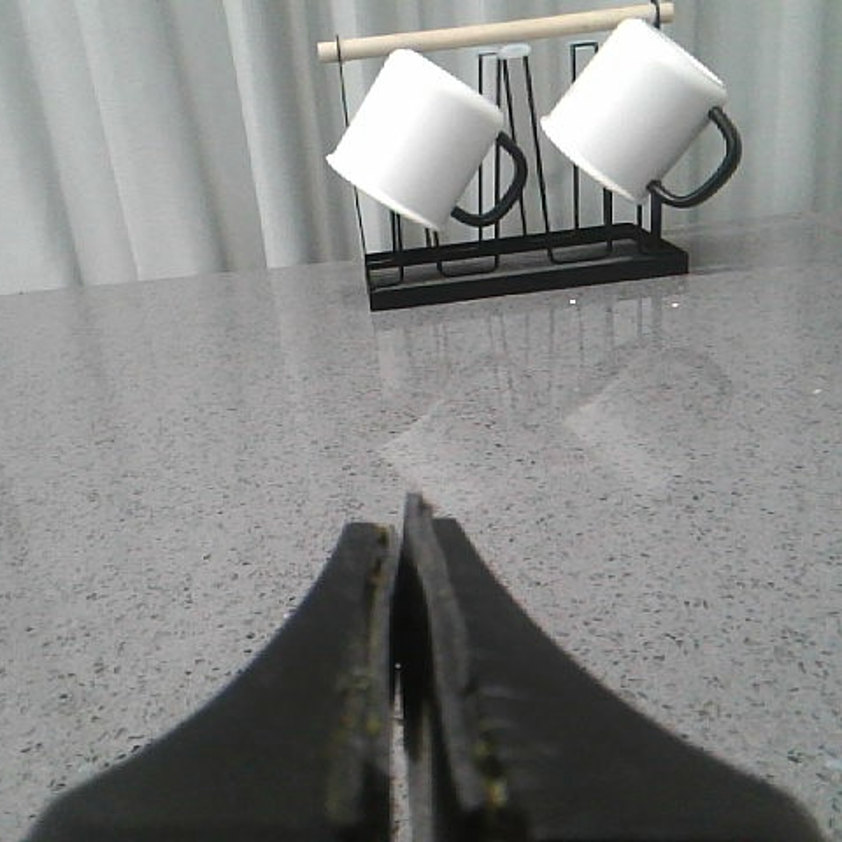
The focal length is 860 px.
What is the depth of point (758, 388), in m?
0.408
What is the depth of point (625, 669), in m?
0.238
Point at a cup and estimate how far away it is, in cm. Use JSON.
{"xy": [642, 100], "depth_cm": 53.7}
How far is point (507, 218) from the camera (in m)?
0.735
